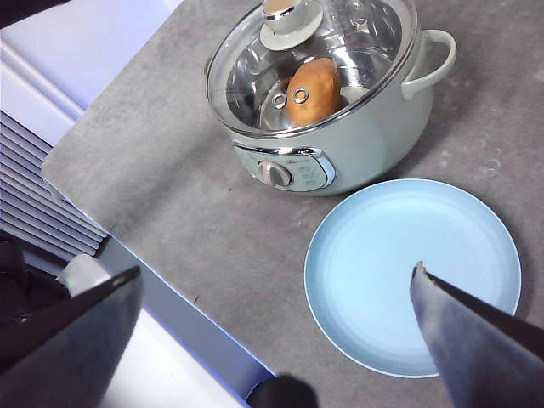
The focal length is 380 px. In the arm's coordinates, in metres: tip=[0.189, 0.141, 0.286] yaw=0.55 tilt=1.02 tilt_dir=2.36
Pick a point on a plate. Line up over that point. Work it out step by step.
Plate: at (395, 224)
Going straight down, the gripper lands at: (384, 398)
Error right in the image ≈ 0.039 m
Error up in the image ≈ 0.165 m
Image right, in the arm's axes = (cos(yaw), sin(yaw)) = (cos(0.55), sin(0.55)) = (0.853, 0.523)
Image up, in the arm's axes = (-sin(yaw), cos(yaw)) = (-0.523, 0.853)
Move = error right × image right + error up × image up = 0.039 × (0.853, 0.523) + 0.165 × (-0.523, 0.853) = (-0.053, 0.161) m
New position = tip + move = (0.189, 0.141) + (-0.053, 0.161) = (0.136, 0.302) m
Distance to move = √((-0.053)² + 0.161²) = 0.169 m
Lined up to begin with (within 0.02 m)? 0.169 ≥ 0.02, so no
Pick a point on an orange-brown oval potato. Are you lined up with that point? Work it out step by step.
Orange-brown oval potato: at (318, 76)
Going straight down, the gripper lands at: (384, 398)
Error right in the image ≈ -0.012 m
Error up in the image ≈ 0.310 m
Image right, in the arm's axes = (cos(yaw), sin(yaw)) = (cos(0.55), sin(0.55)) = (0.853, 0.523)
Image up, in the arm's axes = (-sin(yaw), cos(yaw)) = (-0.523, 0.853)
Move = error right × image right + error up × image up = -0.012 × (0.853, 0.523) + 0.310 × (-0.523, 0.853) = (-0.172, 0.258) m
New position = tip + move = (0.189, 0.141) + (-0.172, 0.258) = (0.017, 0.399) m
Distance to move = √((-0.172)² + 0.258²) = 0.310 m
Lined up (within 0.02 m)? 0.310 ≥ 0.02, so no
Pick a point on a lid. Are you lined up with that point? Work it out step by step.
Lid: at (352, 44)
Going straight down, the gripper lands at: (384, 398)
Error right in the image ≈ 0.029 m, after correcting for the viewing angle (in raw pixels, the point is left of the landing spot)
Error up in the image ≈ 0.392 m
Image right, in the arm's axes = (cos(yaw), sin(yaw)) = (cos(0.55), sin(0.55)) = (0.853, 0.523)
Image up, in the arm's axes = (-sin(yaw), cos(yaw)) = (-0.523, 0.853)
Move = error right × image right + error up × image up = 0.029 × (0.853, 0.523) + 0.392 × (-0.523, 0.853) = (-0.180, 0.350) m
New position = tip + move = (0.189, 0.141) + (-0.180, 0.350) = (0.009, 0.491) m
Distance to move = √((-0.180)² + 0.350²) = 0.394 m
Lined up (within 0.02 m)? 0.394 ≥ 0.02, so no
